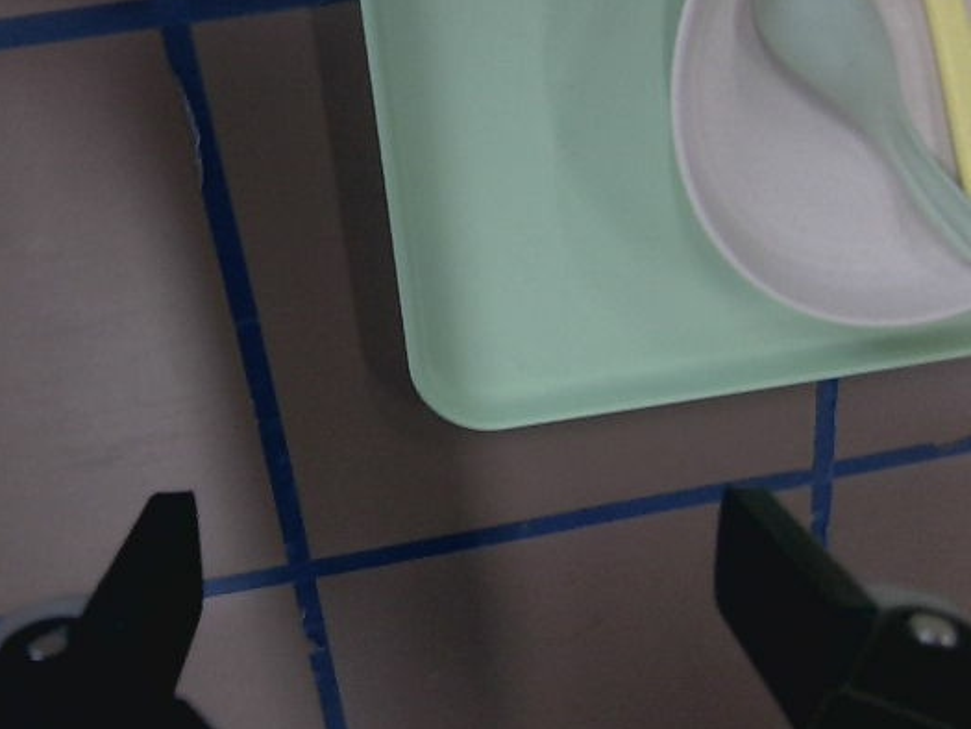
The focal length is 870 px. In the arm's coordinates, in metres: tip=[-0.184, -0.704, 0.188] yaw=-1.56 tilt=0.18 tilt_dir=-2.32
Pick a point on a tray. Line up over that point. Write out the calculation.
Tray: at (566, 287)
Spot straight below the gripper: (371, 255)
Error right in the picture: about 0.077 m
Error up in the picture: about -0.017 m
Picture right, in the arm's axes = (cos(yaw), sin(yaw)) = (cos(-1.56), sin(-1.56)) = (0.011, -1.000)
Picture up, in the arm's axes = (-sin(yaw), cos(yaw)) = (1.000, 0.011)
Move = error right * picture right + error up * picture up = 0.077 * (0.011, -1.000) + (-0.017) * (1.000, 0.011) = (-0.016, -0.077) m
New position = tip + move = (-0.184, -0.704) + (-0.016, -0.077) = (-0.200, -0.781) m
Length of the move = sqrt((-0.016)^2 + (-0.077)^2) = 0.079 m
Already lined up (within 0.02 m)? 0.079 >= 0.02, so no
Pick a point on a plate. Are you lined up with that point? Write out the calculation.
Plate: at (796, 197)
Spot straight below the gripper: (371, 255)
Error right in the picture: about 0.168 m
Error up in the picture: about 0.015 m
Picture right, in the arm's axes = (cos(yaw), sin(yaw)) = (cos(-1.56), sin(-1.56)) = (0.011, -1.000)
Picture up, in the arm's axes = (-sin(yaw), cos(yaw)) = (1.000, 0.011)
Move = error right * picture right + error up * picture up = 0.168 * (0.011, -1.000) + 0.015 * (1.000, 0.011) = (0.017, -0.168) m
New position = tip + move = (-0.184, -0.704) + (0.017, -0.168) = (-0.167, -0.872) m
Length of the move = sqrt(0.017^2 + (-0.168)^2) = 0.169 m
Lined up (within 0.02 m)? 0.169 >= 0.02, so no
